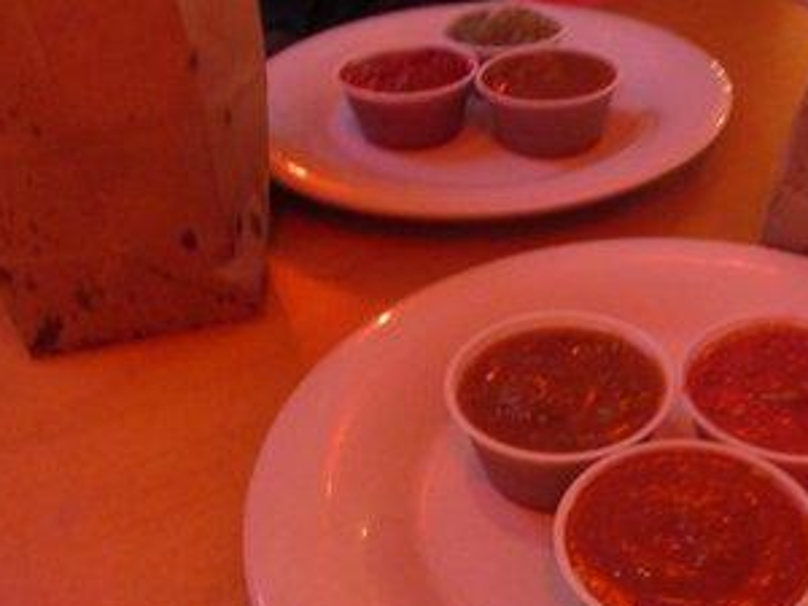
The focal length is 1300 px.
I'd like the distance from the camera to the white plate at (x=472, y=160). [cm] Answer in a sentence.
The photo places the white plate at (x=472, y=160) at a depth of 54.9 centimeters.
Tell me how far into the scene the salsa cup at (x=701, y=593) sits, measured from the camera. [cm] Answer in a sentence.
The distance between the camera and the salsa cup at (x=701, y=593) comes out to 35.2 centimeters.
How long is the white plate at (x=472, y=160) please (cm)? Answer in a sentence.
Judging from the image, the white plate at (x=472, y=160) is about 18.9 centimeters long.
